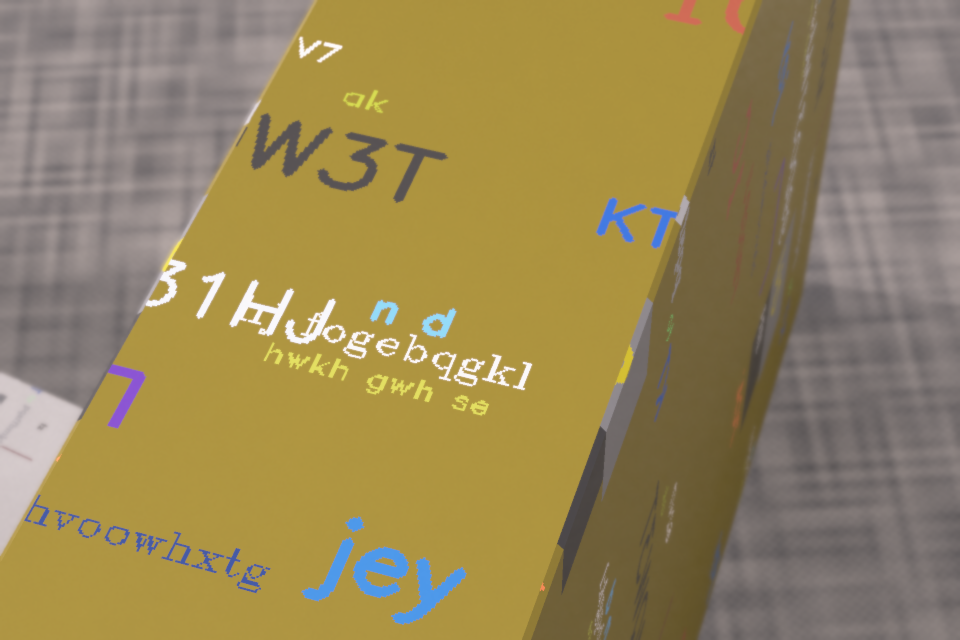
> Between the spot at [316, 338] and the spot at [786, 501], which is at greater depth?
Options: the spot at [786, 501] | the spot at [316, 338]
the spot at [786, 501]
> How far into the scene is the spot at [129, 566], counting from the camera?
Options: 9.5 inches | 1.1 inches | 2.3 inches | 4.6 inches
9.5 inches
> Does the spot at [815, 166] lie farther from the camera than the spot at [959, 27]?
Options: Yes | No
No
> What's the distance to the spot at [0, 414] from the camera position?
Options: 8.5 inches | 18.4 inches
18.4 inches
> Report the depth value at the spot at [298, 107].
Options: 17.9 inches | 11.4 inches
11.4 inches
> dist the spot at [316, 338] to the spot at [0, 414]?
Options: 3.6 inches | 5.6 inches | 8.7 inches | 2.3 inches
8.7 inches
